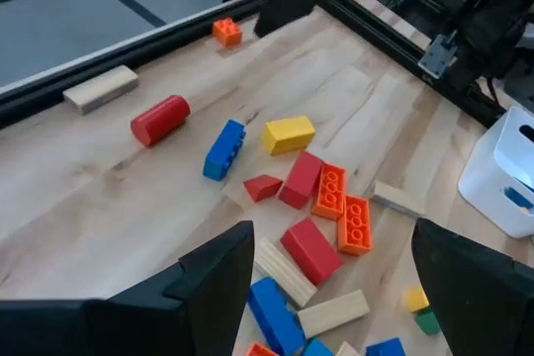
how far r the fingers from the red block at pixel (311,251)
21.5 centimetres.

how to center the jaws on the blue brick at pixel (281,329)? left or right, up or down, how much
Left 2.9 centimetres; down 15.3 centimetres.

In the wrist cam, what up/down offset separates the end effector's pointing axis from the wooden block at pixel (322,316)?
Down 16.9 centimetres.

Tell me the along-axis distance from the gripper's tips to the wooden block at pixel (322,316).
14.4 centimetres.

How far must you still advance to be level with the blue brick at pixel (281,329)?
11.3 centimetres.

